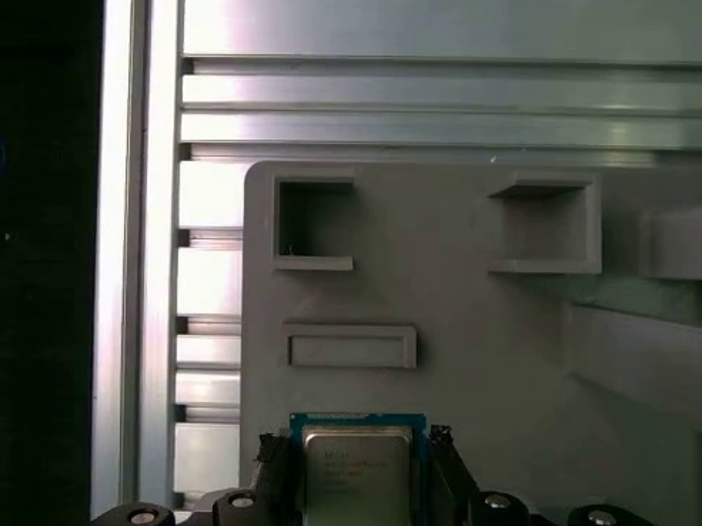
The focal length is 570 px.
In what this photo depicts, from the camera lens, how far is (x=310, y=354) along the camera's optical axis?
0.792 ft

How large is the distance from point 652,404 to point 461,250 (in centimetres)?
9.5

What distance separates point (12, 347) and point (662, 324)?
3.969ft

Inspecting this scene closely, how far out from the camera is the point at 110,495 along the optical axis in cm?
25.5

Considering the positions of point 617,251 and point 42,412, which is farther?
point 42,412

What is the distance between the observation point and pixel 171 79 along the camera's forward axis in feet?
0.833

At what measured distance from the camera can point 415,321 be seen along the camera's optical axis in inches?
9.91

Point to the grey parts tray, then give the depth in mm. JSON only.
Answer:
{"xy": [468, 315], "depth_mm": 253}

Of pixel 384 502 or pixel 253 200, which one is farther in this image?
pixel 253 200

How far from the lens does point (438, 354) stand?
252 mm

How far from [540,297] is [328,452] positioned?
0.467 feet

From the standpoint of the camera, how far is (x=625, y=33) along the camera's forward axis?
0.261 meters

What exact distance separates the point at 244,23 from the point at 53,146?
101.5 cm

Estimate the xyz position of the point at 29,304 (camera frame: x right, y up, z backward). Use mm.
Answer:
(-644, -83, -1100)

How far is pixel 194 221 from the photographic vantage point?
25.6 cm

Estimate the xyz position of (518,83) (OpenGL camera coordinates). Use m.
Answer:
(0.078, 0.083, -0.261)

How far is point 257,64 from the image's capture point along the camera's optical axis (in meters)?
0.257

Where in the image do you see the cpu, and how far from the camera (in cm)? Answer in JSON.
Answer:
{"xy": [355, 485], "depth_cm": 14.9}

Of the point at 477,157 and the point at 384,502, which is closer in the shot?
the point at 384,502
